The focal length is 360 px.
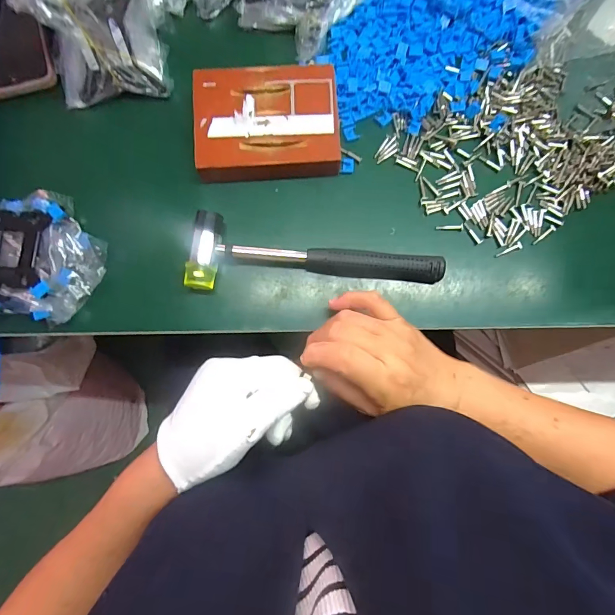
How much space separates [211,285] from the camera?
347mm

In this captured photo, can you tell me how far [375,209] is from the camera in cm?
37.2

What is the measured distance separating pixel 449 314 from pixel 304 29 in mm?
326

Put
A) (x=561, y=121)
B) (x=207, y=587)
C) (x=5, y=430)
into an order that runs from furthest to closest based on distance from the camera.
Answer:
(x=5, y=430) → (x=561, y=121) → (x=207, y=587)

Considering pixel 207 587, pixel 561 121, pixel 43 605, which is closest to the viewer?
pixel 207 587

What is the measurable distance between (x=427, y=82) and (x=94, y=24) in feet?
1.06

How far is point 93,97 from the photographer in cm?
37.7

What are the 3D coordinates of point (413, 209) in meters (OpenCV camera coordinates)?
(0.107, -0.100, 0.368)

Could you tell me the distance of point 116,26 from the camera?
336 mm

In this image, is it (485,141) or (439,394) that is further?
(485,141)

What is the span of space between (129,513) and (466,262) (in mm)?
364

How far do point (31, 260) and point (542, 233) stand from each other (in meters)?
0.49

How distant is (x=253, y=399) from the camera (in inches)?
10.53

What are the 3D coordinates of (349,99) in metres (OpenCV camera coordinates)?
(0.043, -0.215, 0.376)

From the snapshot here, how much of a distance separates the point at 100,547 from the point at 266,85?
0.41 metres

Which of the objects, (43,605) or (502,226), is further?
(502,226)

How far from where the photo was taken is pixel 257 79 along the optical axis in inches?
14.01

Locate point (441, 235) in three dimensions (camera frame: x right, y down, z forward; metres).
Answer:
(0.135, -0.073, 0.366)

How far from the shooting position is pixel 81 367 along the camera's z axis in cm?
71.0

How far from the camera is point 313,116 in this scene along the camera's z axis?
1.151ft

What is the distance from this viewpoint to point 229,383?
277 mm

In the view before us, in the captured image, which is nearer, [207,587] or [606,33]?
[207,587]

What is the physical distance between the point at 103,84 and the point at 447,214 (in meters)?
0.37
